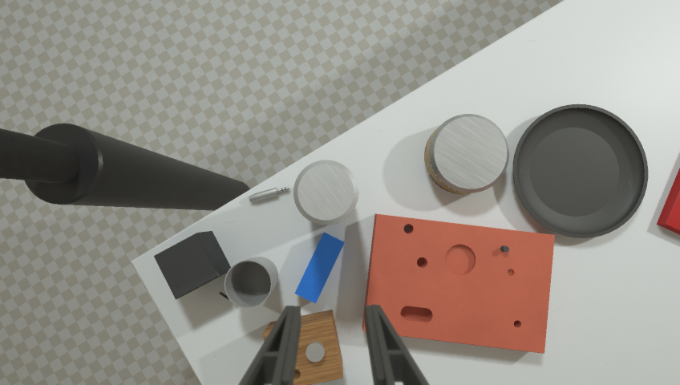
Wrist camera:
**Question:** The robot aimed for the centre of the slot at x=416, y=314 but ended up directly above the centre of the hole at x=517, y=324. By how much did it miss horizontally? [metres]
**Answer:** 0.107

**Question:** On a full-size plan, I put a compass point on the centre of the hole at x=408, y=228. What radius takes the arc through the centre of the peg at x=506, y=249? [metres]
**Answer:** 0.103

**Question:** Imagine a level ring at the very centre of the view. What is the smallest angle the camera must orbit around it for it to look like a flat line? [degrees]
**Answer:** 87

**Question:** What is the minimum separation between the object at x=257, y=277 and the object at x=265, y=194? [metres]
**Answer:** 0.062

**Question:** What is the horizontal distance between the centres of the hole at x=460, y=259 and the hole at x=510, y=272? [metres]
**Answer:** 0.055

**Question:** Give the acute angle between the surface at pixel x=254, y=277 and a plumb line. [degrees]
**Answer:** 90

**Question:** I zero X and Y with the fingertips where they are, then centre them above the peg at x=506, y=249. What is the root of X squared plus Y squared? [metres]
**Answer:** 0.177

